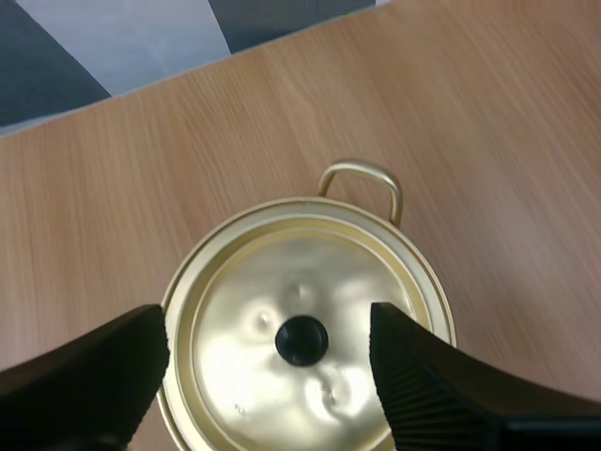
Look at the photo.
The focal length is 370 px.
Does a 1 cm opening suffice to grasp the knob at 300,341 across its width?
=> No
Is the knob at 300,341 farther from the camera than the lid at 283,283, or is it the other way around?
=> The lid
